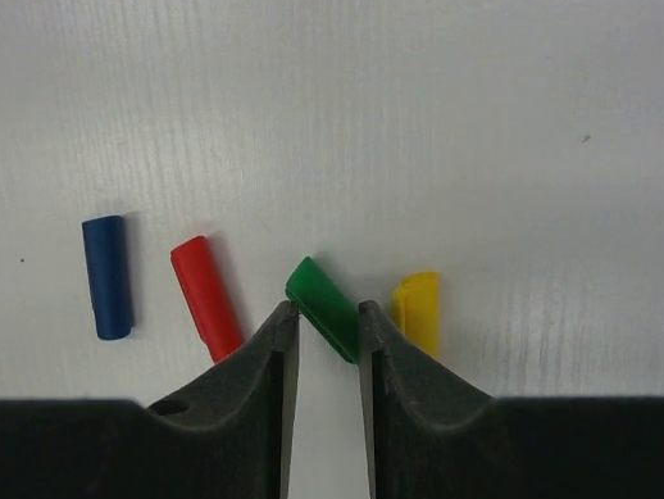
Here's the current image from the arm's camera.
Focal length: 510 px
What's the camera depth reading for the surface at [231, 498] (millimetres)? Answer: Roughly 60 millimetres
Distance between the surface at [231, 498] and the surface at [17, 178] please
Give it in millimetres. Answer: Roughly 154 millimetres
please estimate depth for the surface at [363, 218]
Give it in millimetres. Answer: Roughly 152 millimetres
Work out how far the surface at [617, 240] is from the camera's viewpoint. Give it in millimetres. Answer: Roughly 142 millimetres
